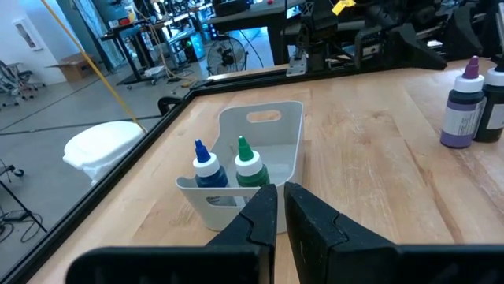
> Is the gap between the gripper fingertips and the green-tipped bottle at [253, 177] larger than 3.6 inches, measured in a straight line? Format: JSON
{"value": true}
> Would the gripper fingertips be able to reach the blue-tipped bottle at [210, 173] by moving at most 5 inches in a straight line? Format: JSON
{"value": false}
